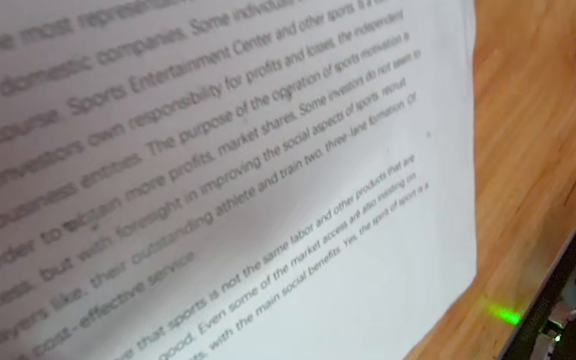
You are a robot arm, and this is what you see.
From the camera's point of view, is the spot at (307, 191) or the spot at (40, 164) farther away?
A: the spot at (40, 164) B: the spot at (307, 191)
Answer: B
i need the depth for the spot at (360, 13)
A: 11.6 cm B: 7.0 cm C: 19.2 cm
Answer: A
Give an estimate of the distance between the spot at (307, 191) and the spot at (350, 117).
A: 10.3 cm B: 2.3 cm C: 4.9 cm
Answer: B
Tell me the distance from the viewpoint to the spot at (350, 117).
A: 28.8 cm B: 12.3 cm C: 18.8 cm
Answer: B
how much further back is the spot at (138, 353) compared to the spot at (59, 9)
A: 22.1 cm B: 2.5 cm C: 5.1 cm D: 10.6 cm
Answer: B
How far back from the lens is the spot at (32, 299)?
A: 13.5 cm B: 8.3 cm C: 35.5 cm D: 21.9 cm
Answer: B
